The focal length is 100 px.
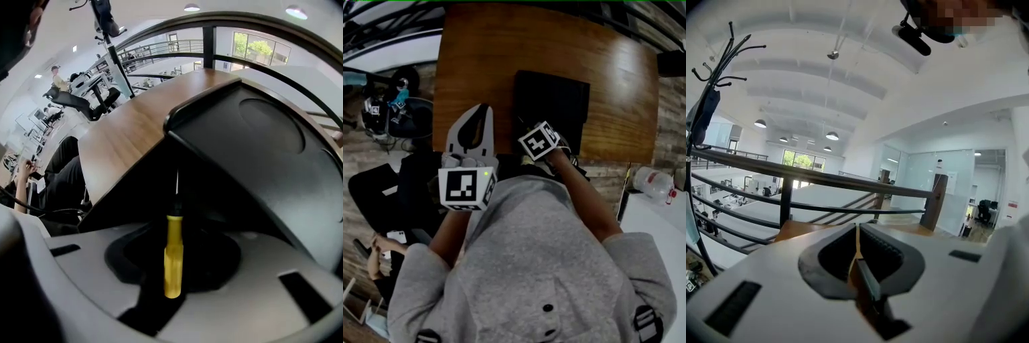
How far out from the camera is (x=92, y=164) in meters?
0.184

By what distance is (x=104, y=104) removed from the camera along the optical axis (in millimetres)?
1040

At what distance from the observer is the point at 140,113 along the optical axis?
0.225 meters

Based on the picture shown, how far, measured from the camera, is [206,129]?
0.256 feet

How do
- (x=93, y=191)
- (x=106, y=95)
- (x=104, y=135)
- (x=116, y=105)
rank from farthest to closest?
(x=116, y=105) → (x=106, y=95) → (x=104, y=135) → (x=93, y=191)

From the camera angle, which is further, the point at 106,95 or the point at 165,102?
the point at 106,95

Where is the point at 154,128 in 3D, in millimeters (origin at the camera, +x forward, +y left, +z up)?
(195, 35, 87)

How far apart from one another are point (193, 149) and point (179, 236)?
0.281 feet

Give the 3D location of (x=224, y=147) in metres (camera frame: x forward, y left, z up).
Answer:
(0.069, -0.040, 0.018)

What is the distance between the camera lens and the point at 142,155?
0.561ft

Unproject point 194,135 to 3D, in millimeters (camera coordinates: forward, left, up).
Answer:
(78, -19, 29)

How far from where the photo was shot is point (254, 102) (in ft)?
0.277

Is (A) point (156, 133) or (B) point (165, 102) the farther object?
(B) point (165, 102)

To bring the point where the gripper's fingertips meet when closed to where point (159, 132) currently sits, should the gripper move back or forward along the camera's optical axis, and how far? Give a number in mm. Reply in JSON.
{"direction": "forward", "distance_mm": 79}

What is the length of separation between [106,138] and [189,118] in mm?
209

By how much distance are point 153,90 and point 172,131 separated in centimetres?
30.5

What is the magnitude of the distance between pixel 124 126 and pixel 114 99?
4.800 ft

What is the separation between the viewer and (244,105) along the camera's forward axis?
84mm

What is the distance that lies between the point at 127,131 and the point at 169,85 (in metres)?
0.229

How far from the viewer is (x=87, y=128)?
1789mm

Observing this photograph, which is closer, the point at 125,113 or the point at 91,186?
the point at 91,186

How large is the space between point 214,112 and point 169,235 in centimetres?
13.1

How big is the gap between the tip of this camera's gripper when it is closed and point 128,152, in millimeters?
134

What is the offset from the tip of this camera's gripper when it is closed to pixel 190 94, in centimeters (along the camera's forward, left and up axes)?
(12.5, -5.4, 25.9)

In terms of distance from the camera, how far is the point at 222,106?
0.284 feet

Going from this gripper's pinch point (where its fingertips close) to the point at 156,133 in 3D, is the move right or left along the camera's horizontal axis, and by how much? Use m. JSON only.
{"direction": "left", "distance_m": 0.024}

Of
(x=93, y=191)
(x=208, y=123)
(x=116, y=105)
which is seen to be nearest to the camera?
(x=208, y=123)
